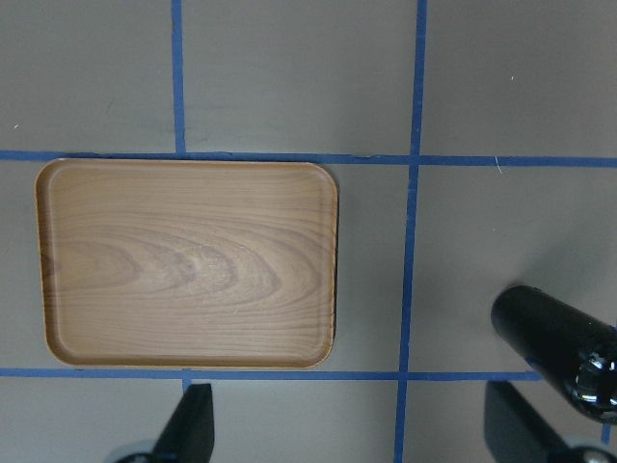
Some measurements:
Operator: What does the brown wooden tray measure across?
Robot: 0.313 m
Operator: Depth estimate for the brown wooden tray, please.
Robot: 0.480 m
